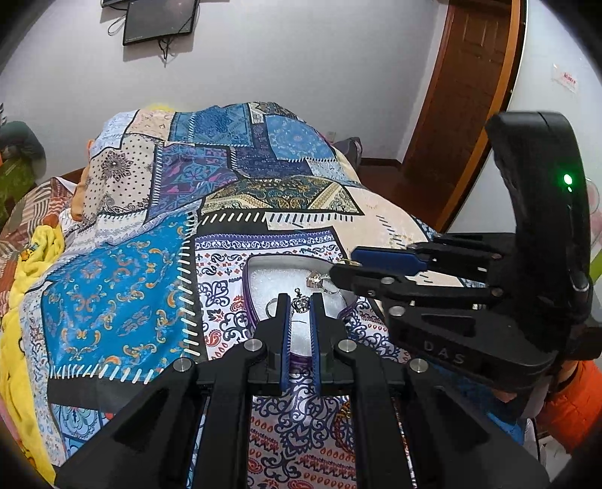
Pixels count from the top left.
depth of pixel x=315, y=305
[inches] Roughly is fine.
About 4 inches from the camera.
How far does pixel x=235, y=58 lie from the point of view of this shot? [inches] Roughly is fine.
The depth is 39 inches.
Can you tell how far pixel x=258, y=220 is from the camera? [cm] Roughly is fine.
Close to 27 centimeters.
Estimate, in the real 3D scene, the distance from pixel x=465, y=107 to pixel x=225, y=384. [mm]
About 2052 millimeters.
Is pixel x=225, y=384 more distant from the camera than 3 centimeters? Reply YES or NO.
YES
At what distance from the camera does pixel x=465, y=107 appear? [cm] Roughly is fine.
Approximately 122 centimeters.
